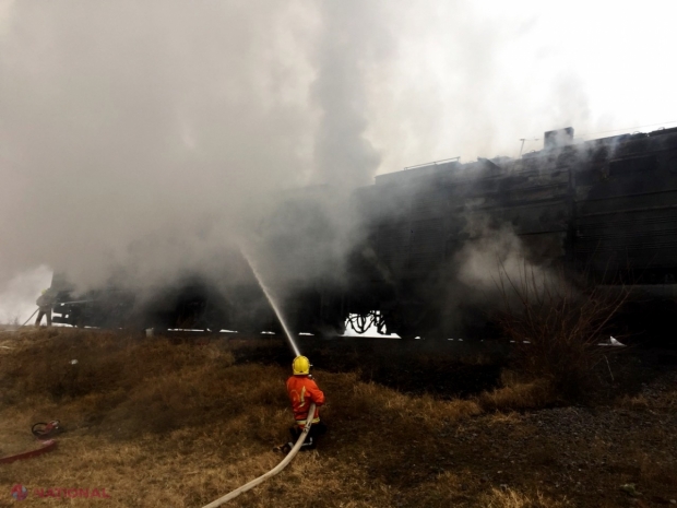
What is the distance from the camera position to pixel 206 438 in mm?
4977

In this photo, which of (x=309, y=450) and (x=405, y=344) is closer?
(x=309, y=450)

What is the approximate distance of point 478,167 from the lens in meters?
8.11

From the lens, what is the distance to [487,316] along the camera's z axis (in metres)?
7.30

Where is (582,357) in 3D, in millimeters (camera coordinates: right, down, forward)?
(2701, 1148, 5023)

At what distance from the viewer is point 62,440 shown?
5.39 meters

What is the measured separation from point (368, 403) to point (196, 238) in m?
6.79

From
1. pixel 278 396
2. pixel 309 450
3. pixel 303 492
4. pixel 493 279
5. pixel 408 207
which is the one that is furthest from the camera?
pixel 408 207

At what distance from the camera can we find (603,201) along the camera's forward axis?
6773mm

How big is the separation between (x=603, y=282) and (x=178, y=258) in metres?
9.19

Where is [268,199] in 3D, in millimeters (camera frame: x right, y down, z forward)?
(-1551, -1203, 10000)

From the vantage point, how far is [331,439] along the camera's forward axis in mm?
4625

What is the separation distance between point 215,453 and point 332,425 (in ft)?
4.04

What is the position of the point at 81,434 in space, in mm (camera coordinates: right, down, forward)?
(-3231, 2263, 5703)

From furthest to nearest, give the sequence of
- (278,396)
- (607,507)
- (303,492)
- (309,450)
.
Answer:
1. (278,396)
2. (309,450)
3. (303,492)
4. (607,507)

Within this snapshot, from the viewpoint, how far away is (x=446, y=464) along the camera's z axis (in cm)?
381

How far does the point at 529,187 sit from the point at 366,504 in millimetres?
5792

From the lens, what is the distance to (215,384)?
6582mm

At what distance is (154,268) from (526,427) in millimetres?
10068

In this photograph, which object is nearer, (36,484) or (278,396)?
(36,484)

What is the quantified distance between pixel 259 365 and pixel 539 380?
4234 millimetres

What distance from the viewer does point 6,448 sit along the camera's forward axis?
5.18 meters

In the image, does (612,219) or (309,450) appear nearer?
(309,450)
